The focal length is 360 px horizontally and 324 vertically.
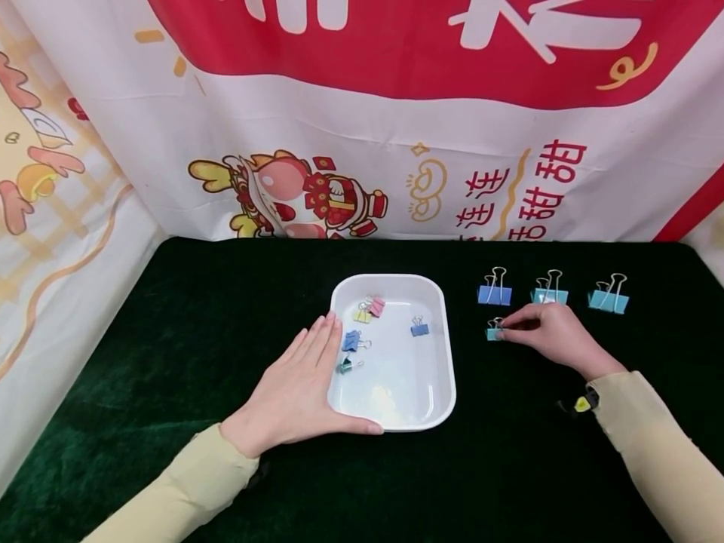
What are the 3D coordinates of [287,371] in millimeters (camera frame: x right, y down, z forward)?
(-87, 130, 431)

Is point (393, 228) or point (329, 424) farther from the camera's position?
point (393, 228)

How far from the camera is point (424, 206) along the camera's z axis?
630mm

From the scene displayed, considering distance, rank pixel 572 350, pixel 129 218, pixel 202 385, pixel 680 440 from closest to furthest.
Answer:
pixel 680 440 → pixel 572 350 → pixel 202 385 → pixel 129 218

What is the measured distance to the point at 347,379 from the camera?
50.7cm

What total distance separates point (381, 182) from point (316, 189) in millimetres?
122

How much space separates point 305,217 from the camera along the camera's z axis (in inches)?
26.45

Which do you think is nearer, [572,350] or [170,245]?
[572,350]

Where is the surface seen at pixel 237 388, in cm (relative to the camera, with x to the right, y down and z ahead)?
(-17.5, 18.3, 51.6)

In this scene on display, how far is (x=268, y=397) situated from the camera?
0.40 meters

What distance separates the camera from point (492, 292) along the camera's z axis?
0.58 metres

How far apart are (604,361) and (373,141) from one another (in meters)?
0.44

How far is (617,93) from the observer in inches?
18.07

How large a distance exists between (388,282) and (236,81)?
0.38m

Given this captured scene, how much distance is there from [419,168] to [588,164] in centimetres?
25.0

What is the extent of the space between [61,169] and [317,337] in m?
0.43

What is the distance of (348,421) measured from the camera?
1.295ft

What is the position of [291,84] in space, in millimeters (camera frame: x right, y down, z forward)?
(-92, -272, 478)

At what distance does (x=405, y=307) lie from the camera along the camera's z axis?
0.59 m

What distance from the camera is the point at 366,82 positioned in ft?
1.51

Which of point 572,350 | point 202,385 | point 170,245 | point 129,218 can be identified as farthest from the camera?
point 170,245

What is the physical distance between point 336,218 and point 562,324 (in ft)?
1.43

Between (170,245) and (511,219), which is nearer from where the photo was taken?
(511,219)
